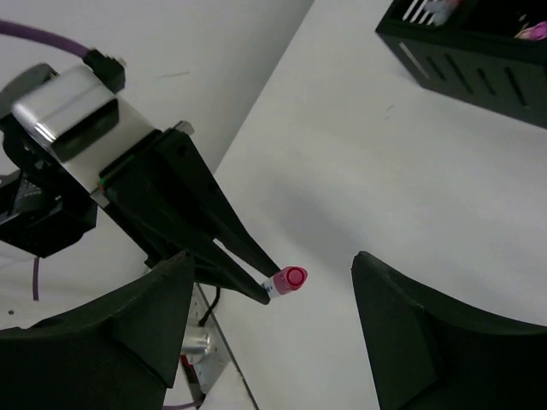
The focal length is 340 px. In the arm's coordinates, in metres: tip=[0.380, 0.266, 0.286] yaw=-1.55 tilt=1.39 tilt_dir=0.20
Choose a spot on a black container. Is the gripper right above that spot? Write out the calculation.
Black container: at (470, 59)
Spot straight below the gripper: (480, 320)
Error right in the picture ≈ 0.081 m (measured parallel to the ground, though from here the point appears left of the landing spot)
Error up in the picture ≈ 0.210 m
Picture right, in the arm's axes = (cos(yaw), sin(yaw)) = (cos(-1.55), sin(-1.55)) = (0.021, -1.000)
Picture up, in the arm's axes = (-sin(yaw), cos(yaw)) = (1.000, 0.021)
Move = error right × picture right + error up × picture up = 0.081 × (0.021, -1.000) + 0.210 × (1.000, 0.021) = (0.212, -0.077) m
Goal = tip + move = (0.380, 0.266) + (0.212, -0.077) = (0.592, 0.189) m
Distance to move = √(0.212² + (-0.077)²) = 0.226 m
Lined up (within 0.02 m)? 0.226 ≥ 0.02, so no
